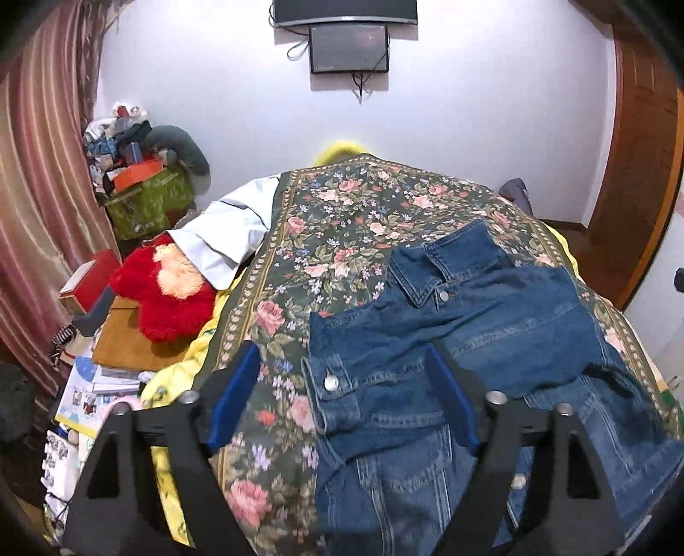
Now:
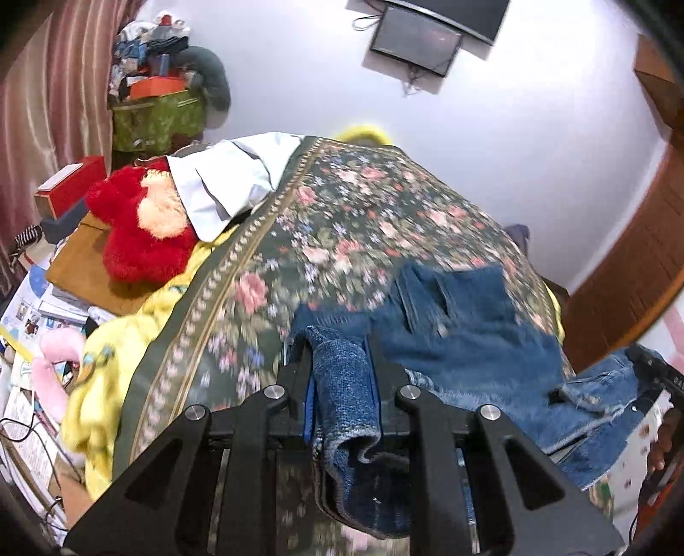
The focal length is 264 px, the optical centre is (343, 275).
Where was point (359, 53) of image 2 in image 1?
[304, 80]
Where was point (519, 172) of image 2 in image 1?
[491, 130]
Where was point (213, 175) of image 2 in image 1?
[212, 234]
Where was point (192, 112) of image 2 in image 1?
[178, 185]
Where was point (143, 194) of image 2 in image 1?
[159, 267]
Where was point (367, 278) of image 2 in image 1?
[365, 275]
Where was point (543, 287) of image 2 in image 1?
[542, 227]
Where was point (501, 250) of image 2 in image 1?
[489, 208]
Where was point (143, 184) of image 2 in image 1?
[156, 259]
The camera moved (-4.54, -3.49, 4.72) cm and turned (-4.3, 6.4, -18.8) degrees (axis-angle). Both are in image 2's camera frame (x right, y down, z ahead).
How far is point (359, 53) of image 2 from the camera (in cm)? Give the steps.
Match in image 1: (304, 80)
Lens distortion: too large to triangulate
Depth ≈ 97.7 cm
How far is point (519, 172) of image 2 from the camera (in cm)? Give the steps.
Match in image 1: (491, 130)
Lens distortion: too large to triangulate
Depth ≈ 125.7 cm
